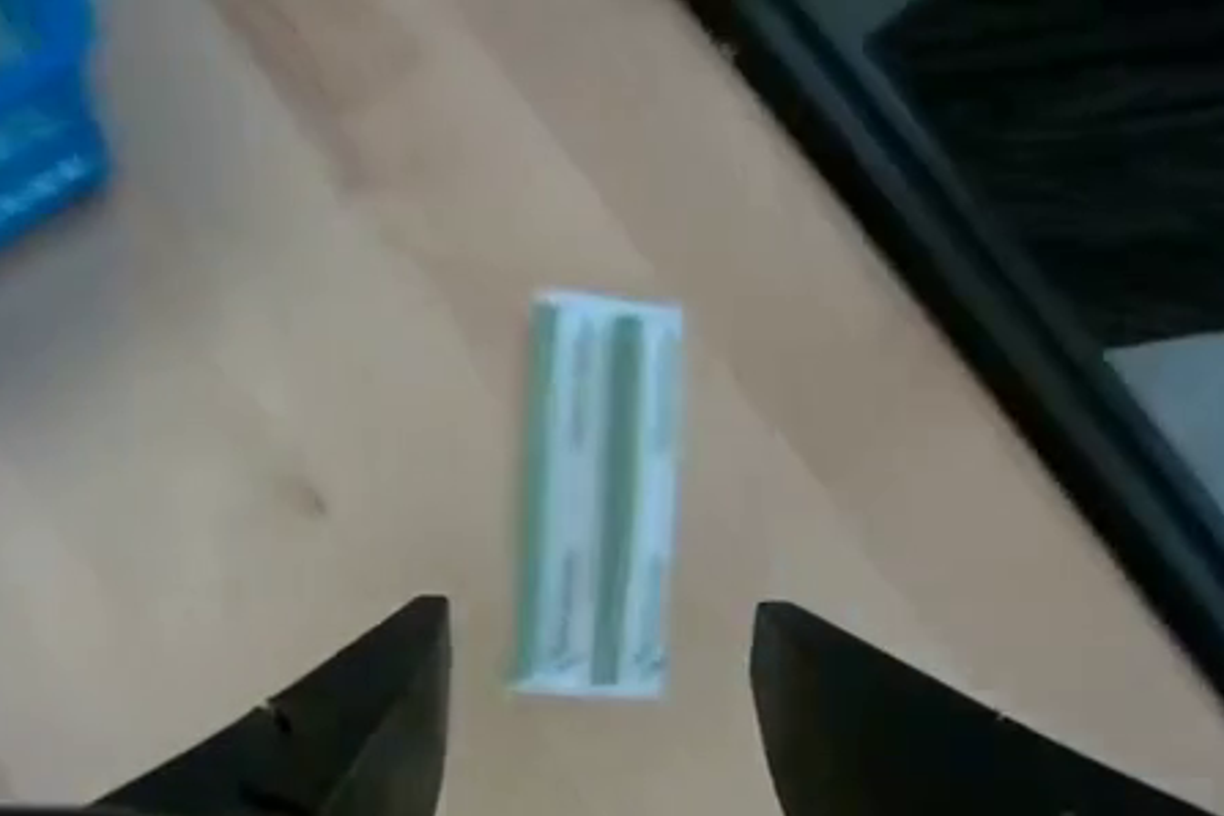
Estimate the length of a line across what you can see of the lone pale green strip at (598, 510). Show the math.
Physical span ~ 9.8 cm
Endpoints: (588, 694), (610, 297)
Apparent span = sqrt((610 - 588)**2 + (694 - 297)**2) = 398 px
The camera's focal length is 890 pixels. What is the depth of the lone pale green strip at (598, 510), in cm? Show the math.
Depth = focal length * physical span / apparent span = 890 * 9.8 / 398 = 21.9 cm
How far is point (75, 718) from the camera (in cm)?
18.5
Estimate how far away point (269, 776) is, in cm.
6.3
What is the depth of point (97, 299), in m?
0.194
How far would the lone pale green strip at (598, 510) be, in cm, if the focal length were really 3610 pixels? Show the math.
Depth = focal length * physical span / apparent span = 3610 * 9.8 / 398 = 88.9 cm
